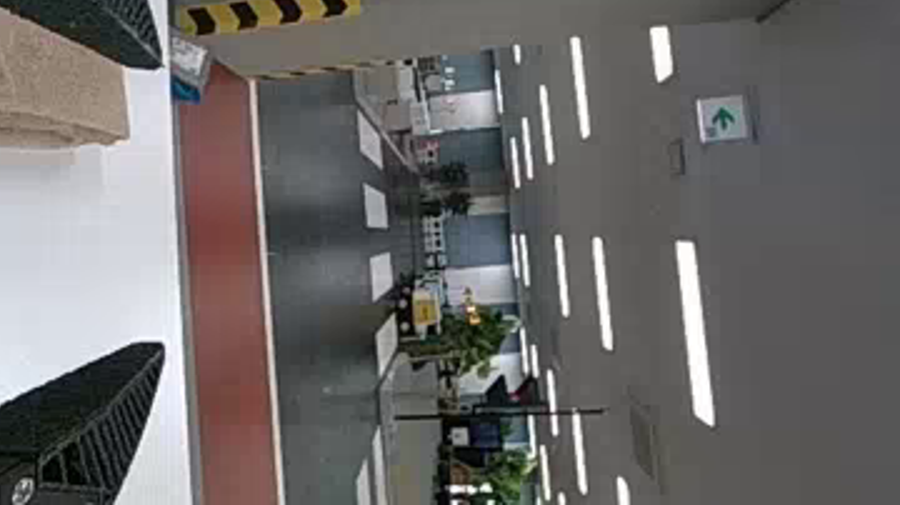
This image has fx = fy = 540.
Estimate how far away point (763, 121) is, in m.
2.77
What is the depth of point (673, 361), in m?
4.26
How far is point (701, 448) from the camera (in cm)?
385.6
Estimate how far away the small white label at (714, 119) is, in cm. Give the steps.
Real size ≈ 23.1 cm
Opposite edges: (698, 121), (745, 116)
Size in the image = √((745 − 698)² + (121 − 116)²) = 47 px
Distance from the camera = focal length × real size / size in the image = 540 × 23.1 / 47 = 265.4 cm
